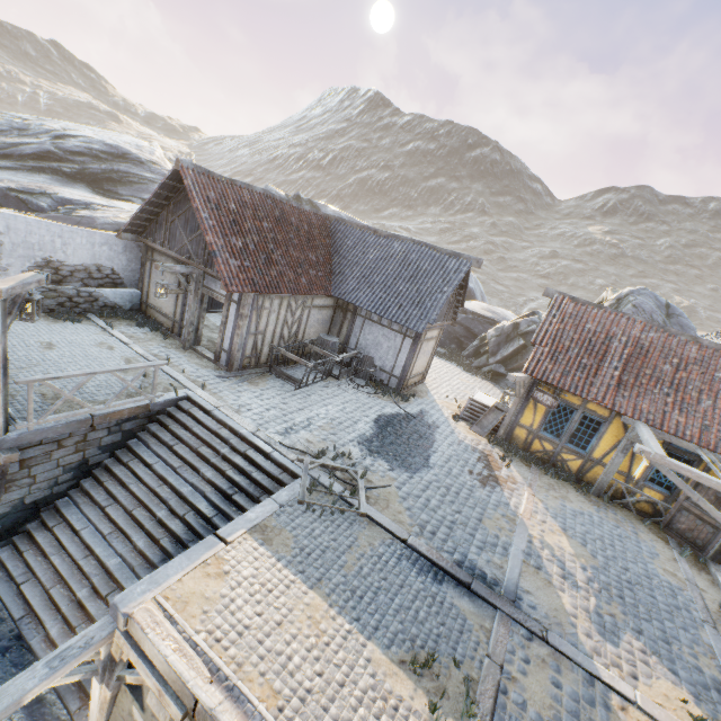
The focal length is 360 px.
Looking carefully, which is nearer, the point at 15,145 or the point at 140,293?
the point at 140,293

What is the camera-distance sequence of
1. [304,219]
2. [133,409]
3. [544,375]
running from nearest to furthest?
[133,409] < [544,375] < [304,219]

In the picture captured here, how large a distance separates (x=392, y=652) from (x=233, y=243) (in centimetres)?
1108

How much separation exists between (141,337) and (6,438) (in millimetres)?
6360

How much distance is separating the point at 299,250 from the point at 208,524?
10.3 meters

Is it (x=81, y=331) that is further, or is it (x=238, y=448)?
(x=81, y=331)

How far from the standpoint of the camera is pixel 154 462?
9.03m

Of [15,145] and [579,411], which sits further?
[15,145]

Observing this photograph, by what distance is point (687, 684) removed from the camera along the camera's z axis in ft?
21.3

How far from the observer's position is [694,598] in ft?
28.6

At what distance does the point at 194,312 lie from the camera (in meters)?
12.6

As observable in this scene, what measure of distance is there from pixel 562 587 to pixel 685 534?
618 cm

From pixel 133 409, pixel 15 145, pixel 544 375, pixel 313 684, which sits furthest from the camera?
pixel 15 145

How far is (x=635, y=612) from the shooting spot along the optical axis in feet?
25.4

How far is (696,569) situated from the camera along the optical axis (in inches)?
390

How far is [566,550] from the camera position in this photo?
29.4ft

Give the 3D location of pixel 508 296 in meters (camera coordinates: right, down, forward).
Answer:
(22.32, -9.59, 54.31)

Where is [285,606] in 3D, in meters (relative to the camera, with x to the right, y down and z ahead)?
(-1.17, 3.86, 5.65)

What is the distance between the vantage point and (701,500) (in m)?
8.56

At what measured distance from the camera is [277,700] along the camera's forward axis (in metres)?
4.54

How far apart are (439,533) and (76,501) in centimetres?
850

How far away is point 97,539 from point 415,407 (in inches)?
414

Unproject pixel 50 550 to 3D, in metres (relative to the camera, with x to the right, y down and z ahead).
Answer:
(-6.72, 4.11, 7.80)
